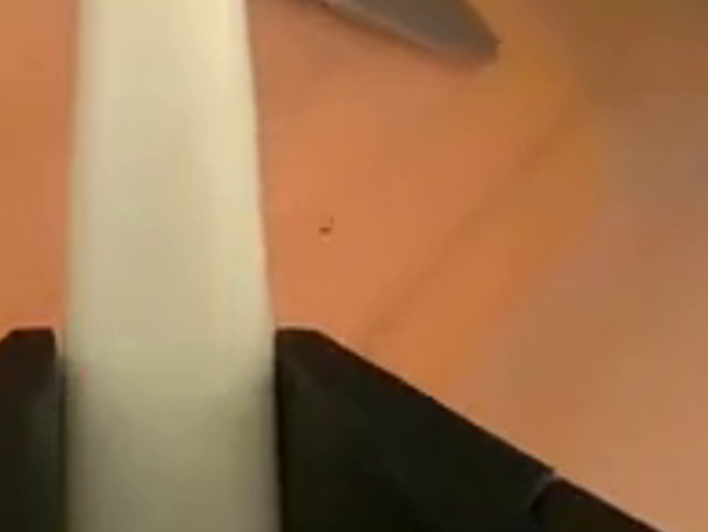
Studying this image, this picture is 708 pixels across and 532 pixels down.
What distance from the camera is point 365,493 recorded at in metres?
0.082

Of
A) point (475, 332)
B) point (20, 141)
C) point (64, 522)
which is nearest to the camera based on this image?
point (64, 522)

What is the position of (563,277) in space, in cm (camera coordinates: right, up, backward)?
(3.5, -0.2, -22.2)

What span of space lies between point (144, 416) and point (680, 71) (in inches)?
5.77

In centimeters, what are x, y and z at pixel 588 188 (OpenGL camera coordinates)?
(4.0, 1.4, -22.5)

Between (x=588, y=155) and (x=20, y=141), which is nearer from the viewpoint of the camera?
(x=20, y=141)

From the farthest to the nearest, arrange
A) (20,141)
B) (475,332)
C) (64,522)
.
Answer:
(475,332), (20,141), (64,522)

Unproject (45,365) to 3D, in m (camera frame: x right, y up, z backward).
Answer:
(-0.025, -0.008, -0.094)

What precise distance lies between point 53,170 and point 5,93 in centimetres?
1.3

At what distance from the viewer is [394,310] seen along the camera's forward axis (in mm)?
202

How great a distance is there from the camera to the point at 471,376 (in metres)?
0.211

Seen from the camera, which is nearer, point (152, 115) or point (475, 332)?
point (152, 115)

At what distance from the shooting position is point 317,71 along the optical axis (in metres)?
0.194

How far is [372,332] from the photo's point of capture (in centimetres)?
19.9

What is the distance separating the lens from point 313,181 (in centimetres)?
19.3

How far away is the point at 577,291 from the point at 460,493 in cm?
15.1

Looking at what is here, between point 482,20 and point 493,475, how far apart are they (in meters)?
0.144

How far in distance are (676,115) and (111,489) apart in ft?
0.552

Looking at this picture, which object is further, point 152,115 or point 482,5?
point 482,5

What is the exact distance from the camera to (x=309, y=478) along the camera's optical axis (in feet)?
0.304

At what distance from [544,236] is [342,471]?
0.458ft

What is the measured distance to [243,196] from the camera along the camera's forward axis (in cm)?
10.3

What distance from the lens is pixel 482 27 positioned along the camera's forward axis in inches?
8.28
